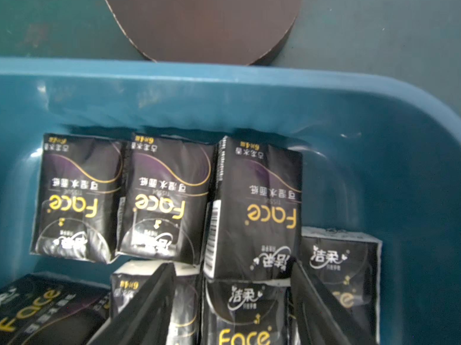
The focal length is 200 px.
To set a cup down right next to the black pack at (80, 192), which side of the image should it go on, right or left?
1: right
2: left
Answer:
2: left
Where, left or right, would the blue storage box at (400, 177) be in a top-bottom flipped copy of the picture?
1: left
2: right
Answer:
2: right
